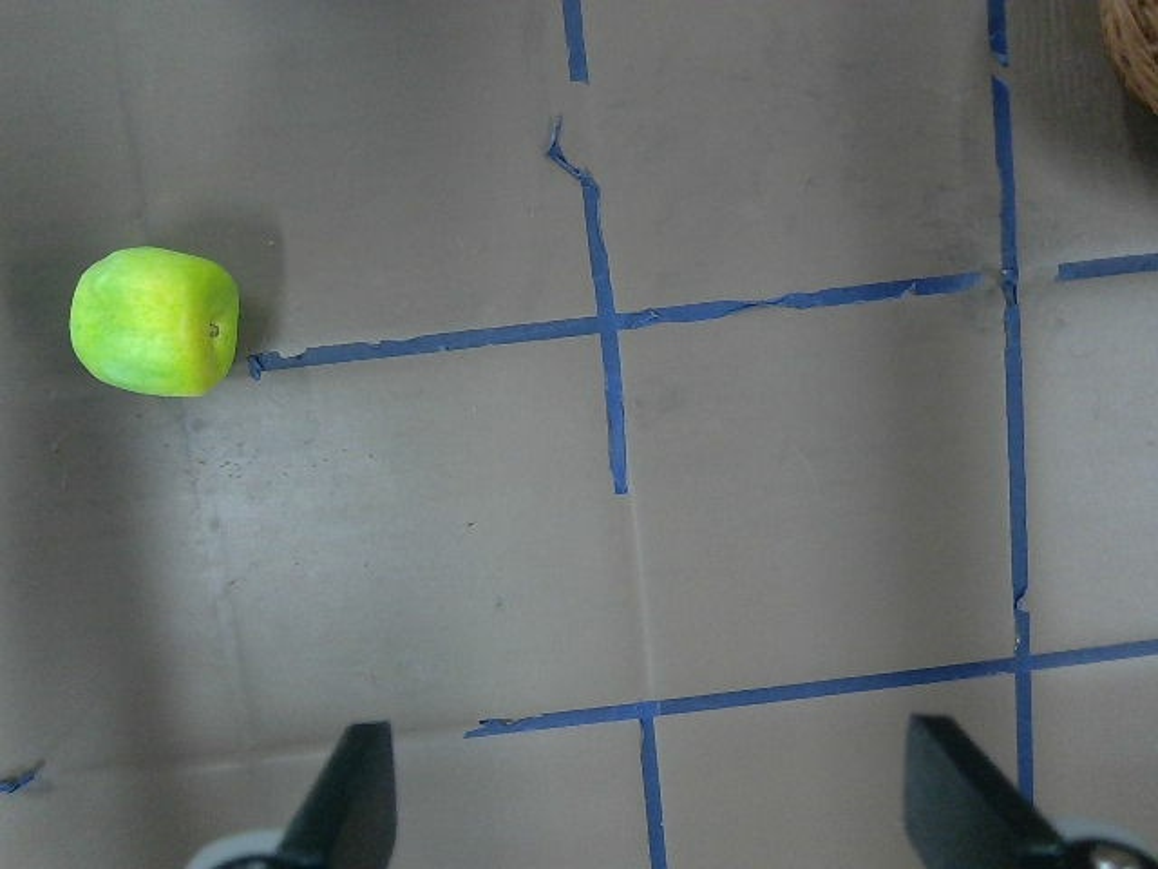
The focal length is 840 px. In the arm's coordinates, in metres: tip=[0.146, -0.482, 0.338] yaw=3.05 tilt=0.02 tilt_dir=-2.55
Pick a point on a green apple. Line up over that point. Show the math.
Green apple: pixel (154, 312)
Spot straight below the gripper: (595, 487)
Gap right in the image ≈ -0.216 m
Gap up in the image ≈ 0.104 m
Image right, in the arm's axes = (cos(yaw), sin(yaw)) = (cos(3.05), sin(3.05)) = (-0.996, 0.091)
Image up, in the arm's axes = (-sin(yaw), cos(yaw)) = (-0.091, -0.996)
Move = gap right * image right + gap up * image up = -0.216 * (-0.996, 0.091) + 0.104 * (-0.091, -0.996) = (0.206, -0.123) m
New position = tip + move = (0.146, -0.482) + (0.206, -0.123) = (0.352, -0.605) m
Distance to move = sqrt(0.206^2 + (-0.123)^2) = 0.240 m
Lined up before the move (within 0.02 m)? 0.240 >= 0.02, so no
